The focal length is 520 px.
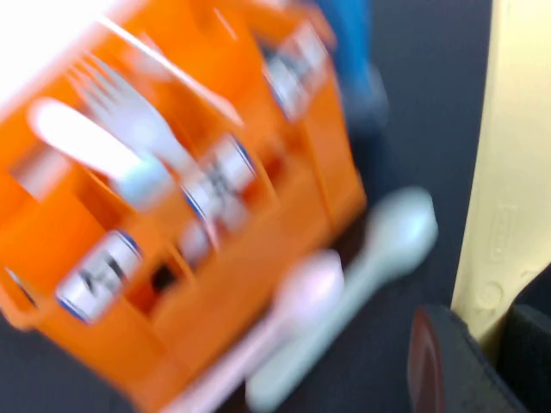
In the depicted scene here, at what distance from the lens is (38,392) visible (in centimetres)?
35.2

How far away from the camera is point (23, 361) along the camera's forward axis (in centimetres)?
37.0

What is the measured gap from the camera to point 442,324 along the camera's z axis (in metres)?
0.099

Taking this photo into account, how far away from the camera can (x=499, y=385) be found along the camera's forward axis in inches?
3.07

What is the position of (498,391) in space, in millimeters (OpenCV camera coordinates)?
(33, 26, 76)

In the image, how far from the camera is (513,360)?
0.345 ft

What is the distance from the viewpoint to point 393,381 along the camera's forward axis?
0.320 meters

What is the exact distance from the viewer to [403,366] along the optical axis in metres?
0.325

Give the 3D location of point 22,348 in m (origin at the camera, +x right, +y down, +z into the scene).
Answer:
(-0.179, 0.098, 0.377)

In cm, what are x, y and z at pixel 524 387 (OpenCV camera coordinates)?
(4.9, 3.4, 10.1)

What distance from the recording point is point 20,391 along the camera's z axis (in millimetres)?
354

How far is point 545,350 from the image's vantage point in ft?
0.309
